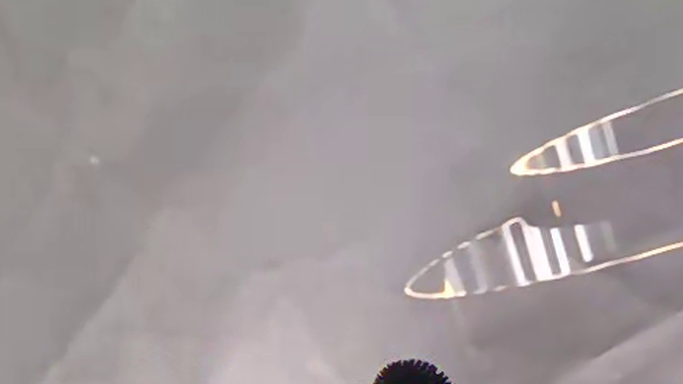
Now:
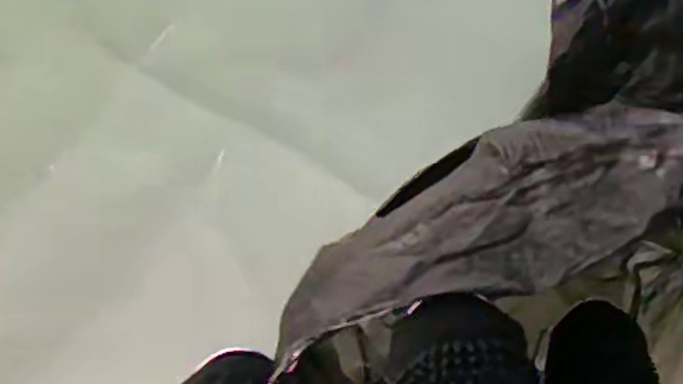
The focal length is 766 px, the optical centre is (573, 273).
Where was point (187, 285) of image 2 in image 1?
[343, 26]
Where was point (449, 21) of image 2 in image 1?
out of view
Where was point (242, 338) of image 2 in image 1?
[408, 84]
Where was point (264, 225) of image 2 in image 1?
out of view
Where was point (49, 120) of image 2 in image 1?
out of view
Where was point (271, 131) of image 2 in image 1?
out of view
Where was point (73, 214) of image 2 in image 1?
out of view
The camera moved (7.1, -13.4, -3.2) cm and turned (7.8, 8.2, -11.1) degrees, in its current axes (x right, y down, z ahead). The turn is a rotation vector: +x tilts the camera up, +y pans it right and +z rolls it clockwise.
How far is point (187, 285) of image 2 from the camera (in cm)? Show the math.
Match in image 1: (343, 26)
Lens distortion: small
Without the rotation = (343, 26) rotated by (-7.8, -8.2, 11.1) degrees = (273, 77)
Disparity in y = 77 - 285 = -208 px
Pixels from centre = 77 - 273 = -196 px
Depth = (focal length · move down - pixels from centre · move ahead) / disparity = (766 · (-13.4) - (-196) · (-3.2)) / (-208) = (-10264.4 - 627.2) / (-208) = -10891.6 / (-208) = 52.4 cm
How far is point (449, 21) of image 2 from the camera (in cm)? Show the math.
Match in image 1: out of view, so can't triangulate
Depth by eye ≈ 56.1 cm
